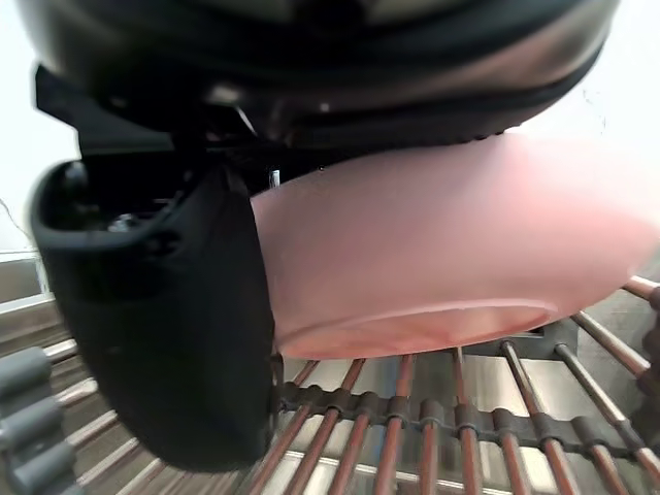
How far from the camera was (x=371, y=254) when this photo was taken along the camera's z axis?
0.235 feet

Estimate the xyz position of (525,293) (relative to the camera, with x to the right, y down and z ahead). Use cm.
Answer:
(5.4, 1.1, 8.7)

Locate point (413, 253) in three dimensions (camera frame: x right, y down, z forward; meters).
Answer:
(0.018, 0.000, 0.071)

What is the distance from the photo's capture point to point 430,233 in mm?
71

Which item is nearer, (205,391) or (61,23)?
(61,23)

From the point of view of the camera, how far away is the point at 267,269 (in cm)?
7.6

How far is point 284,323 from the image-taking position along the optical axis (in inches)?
3.27

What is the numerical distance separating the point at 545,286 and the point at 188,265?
0.09m

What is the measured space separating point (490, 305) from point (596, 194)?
1.48 inches

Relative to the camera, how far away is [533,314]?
97 mm

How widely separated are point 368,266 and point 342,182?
0.02 meters

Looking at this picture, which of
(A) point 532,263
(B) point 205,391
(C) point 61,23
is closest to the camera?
(C) point 61,23

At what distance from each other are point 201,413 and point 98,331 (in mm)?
27

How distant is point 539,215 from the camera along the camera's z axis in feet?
0.24

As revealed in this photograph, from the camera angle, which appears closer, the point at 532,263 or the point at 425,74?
the point at 425,74

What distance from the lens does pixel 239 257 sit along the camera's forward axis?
60 millimetres

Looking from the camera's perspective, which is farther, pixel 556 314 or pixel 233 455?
pixel 556 314

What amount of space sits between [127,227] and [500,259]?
79 millimetres

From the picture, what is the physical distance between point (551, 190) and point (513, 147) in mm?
14

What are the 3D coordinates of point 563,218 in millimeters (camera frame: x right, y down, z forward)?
(56, -8, 76)

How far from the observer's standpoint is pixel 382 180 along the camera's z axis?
0.07m

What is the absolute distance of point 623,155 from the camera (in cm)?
7.4

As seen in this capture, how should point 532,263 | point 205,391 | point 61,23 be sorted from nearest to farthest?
point 61,23, point 205,391, point 532,263
